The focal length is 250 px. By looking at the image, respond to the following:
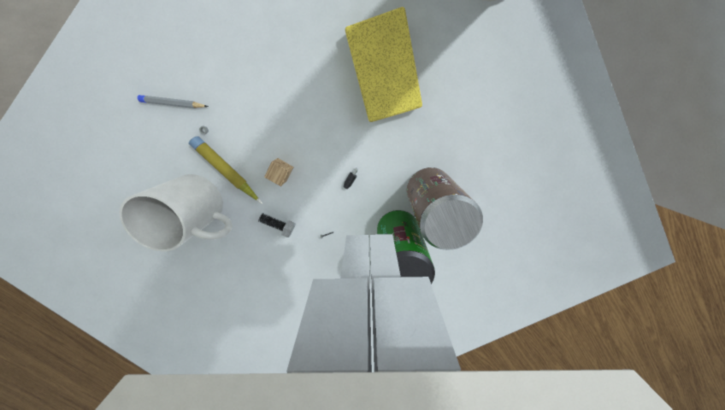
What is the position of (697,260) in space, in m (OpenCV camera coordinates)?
(1.622, 0.267, 1.205)

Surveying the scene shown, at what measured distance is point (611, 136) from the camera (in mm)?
336

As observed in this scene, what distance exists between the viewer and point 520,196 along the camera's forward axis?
0.374m

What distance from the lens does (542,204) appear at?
0.378 meters

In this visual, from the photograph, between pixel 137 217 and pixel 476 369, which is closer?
pixel 137 217

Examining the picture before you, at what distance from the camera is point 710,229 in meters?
1.141

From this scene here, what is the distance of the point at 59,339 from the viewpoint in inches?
62.83

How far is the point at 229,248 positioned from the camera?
1.408 feet

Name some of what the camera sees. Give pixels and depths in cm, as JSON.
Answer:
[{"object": "nut", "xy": [202, 131], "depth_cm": 35.1}, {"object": "bolt", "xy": [278, 225], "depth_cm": 38.7}, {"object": "sponge", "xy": [385, 64], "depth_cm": 29.0}, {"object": "block", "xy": [279, 172], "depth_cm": 34.6}, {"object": "plug", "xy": [350, 178], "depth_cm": 36.0}, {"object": "marker", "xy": [221, 166], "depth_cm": 35.6}]

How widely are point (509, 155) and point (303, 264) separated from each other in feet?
1.207

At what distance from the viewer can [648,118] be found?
1.345 ft

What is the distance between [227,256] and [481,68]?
48.2cm

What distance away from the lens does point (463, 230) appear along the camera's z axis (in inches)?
10.37

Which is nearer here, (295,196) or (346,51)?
(346,51)

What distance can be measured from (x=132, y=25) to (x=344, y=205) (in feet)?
1.146

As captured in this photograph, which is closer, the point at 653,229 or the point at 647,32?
the point at 647,32

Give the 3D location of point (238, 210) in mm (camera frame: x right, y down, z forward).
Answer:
(-199, 9, 400)

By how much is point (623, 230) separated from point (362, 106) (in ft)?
1.465
